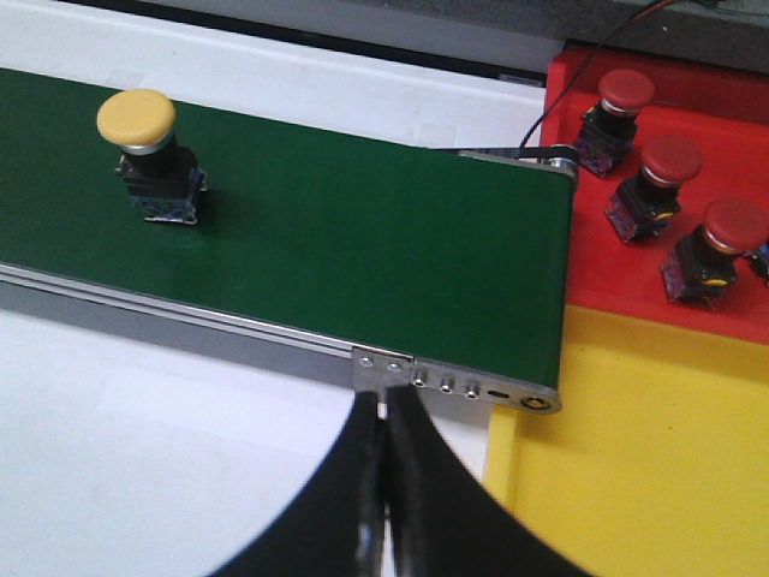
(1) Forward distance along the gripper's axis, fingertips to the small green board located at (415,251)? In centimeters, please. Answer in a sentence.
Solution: The along-axis distance from the fingertips to the small green board located at (415,251) works out to 24cm.
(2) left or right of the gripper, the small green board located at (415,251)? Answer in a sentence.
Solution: Relative to the end effector, the small green board located at (415,251) falls on the right.
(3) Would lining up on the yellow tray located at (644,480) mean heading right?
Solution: Yep
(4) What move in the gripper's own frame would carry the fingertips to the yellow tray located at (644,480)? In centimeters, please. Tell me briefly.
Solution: Go 15cm to the right, 16cm down and 19cm forward.
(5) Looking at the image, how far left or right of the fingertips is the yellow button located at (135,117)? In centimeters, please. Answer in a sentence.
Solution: Laterally, the yellow button located at (135,117) lies away from the gripper tips by 13cm to the left.
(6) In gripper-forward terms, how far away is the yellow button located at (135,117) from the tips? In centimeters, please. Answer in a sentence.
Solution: The axial distance from the jaws to the yellow button located at (135,117) is 21cm.
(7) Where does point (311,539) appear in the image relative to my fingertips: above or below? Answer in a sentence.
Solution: Point (311,539) appears below the fingertips in the image.
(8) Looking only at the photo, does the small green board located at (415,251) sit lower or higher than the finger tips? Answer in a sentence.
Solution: In the photo, the small green board located at (415,251) appears higher than the finger tips.
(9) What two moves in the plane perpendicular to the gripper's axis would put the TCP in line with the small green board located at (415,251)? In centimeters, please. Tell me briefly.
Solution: The gripper should go 2cm to the right and 4cm down.
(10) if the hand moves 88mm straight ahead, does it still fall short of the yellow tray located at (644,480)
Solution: Yep
